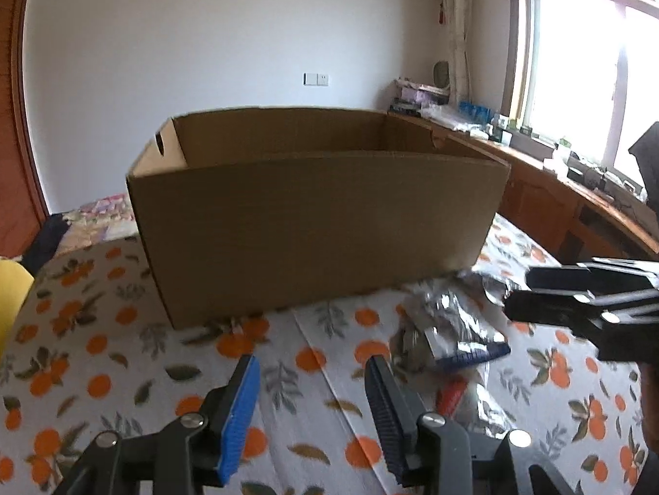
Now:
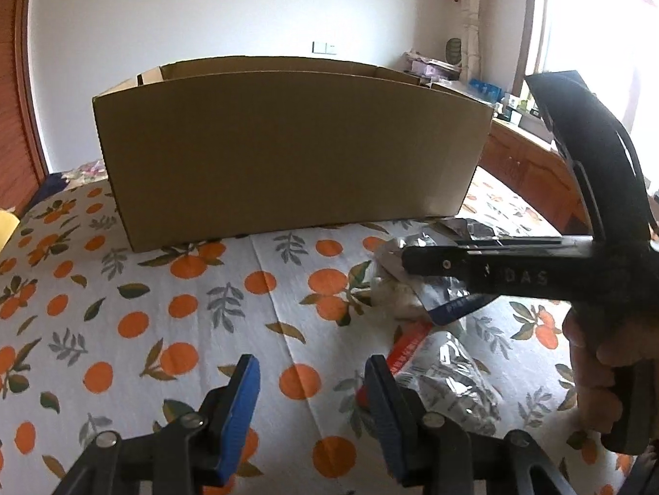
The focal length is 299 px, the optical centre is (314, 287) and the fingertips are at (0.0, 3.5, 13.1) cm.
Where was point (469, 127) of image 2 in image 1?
[487, 188]
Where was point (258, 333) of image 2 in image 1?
[319, 412]
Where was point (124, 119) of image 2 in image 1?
[163, 203]
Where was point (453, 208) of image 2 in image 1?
[469, 260]
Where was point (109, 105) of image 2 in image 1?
[146, 187]
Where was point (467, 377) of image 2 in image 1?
[499, 426]
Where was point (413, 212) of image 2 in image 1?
[435, 271]
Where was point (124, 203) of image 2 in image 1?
[165, 285]
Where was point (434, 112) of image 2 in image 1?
[455, 180]
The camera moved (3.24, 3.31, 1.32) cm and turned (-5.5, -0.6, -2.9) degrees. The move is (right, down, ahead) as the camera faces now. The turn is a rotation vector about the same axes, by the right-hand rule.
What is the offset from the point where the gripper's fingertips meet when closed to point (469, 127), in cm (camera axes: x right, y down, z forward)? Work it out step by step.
Same point in image 1: (487, 188)
Lens distortion: too large to triangulate
Depth ~ 20.0 cm
Right of the camera ~ 13.1 cm
Down from the camera ~ -13.4 cm
Offset = (right, down, depth) - fingertips = (13.1, -13.4, 20.0) - (0.0, 3.5, 13.1) = (13.1, -16.9, 6.9) cm
Between the fingers? no
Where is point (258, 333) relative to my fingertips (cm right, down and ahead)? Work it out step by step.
Same point in image 1: (319, 412)
Lens distortion: small
Corrected for the turn = (319, 412) rotated by (5.5, 0.6, 2.9) degrees = (317, 380)
Parallax in x = 317 - 258 = 59 px
Pixels from centre = 317 - 314 = 3 px
Depth = (focal length * move right - pixels from centre * move ahead) / parallax = (299 * 3.24 - 3 * 1.32) / 59 = (968.76 - 3.96) / 59 = 964.8 / 59 = 16.4 cm
Right of the camera = (x - centre x) * depth / focal length = (258 - 314) * 16.4 / 299 = -3.1 cm
Down from the camera = (y - centre y) * depth / focal length = (333 - 287) * 16.4 / 299 = 2.5 cm
Offset = (right, down, depth) - fingertips = (-3.1, 2.5, 16.4) - (0.0, 3.5, 13.1) = (-3.1, -1.0, 3.3) cm
Between the fingers? no
